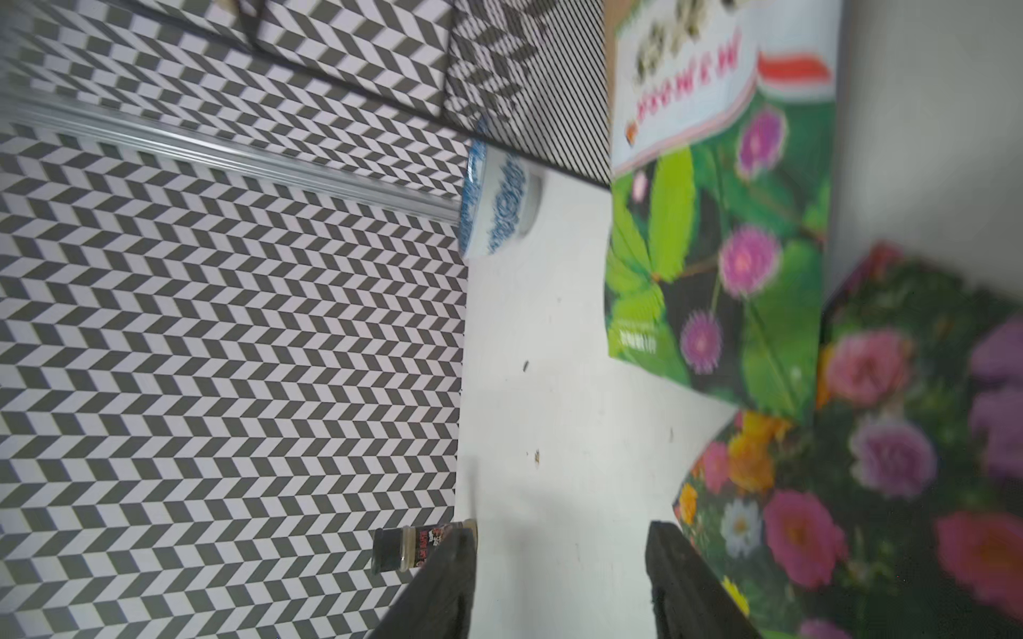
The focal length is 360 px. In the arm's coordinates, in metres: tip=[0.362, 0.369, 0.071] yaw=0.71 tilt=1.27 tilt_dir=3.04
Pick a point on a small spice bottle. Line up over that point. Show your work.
Small spice bottle: pixel (403, 547)
Spot straight below the gripper: (701, 521)
Offset right in the picture ≈ -0.355 m
Offset up in the picture ≈ -0.074 m
Picture right, in the arm's axes = (cos(yaw), sin(yaw)) = (cos(0.71), sin(0.71)) = (0.758, 0.652)
Picture up, in the arm's axes = (-sin(yaw), cos(yaw)) = (-0.652, 0.758)
Move = offset right × picture right + offset up × picture up = -0.355 × (0.758, 0.652) + (-0.074) × (-0.652, 0.758) = (-0.221, -0.288) m
New position = tip + move = (0.362, 0.369) + (-0.221, -0.288) = (0.141, 0.081) m
Length of the move = √((-0.221)² + (-0.288)²) = 0.363 m
Lined up already (within 0.02 m)? 0.363 ≥ 0.02, so no
